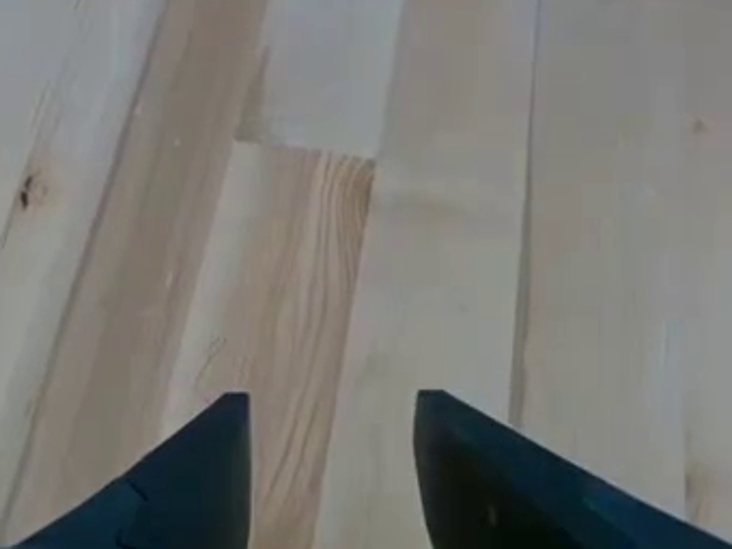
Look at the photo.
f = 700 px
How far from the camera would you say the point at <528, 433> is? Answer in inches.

Approx. 7.2 in

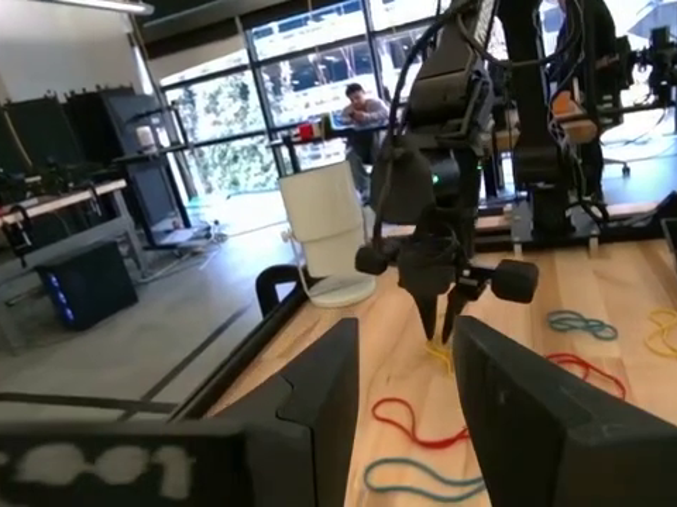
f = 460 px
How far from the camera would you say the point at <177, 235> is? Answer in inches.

Approx. 180.5 in

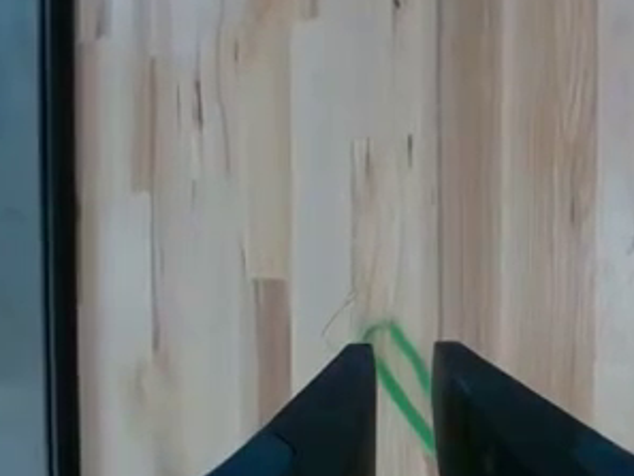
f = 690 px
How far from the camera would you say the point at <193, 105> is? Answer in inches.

Approx. 18.1 in

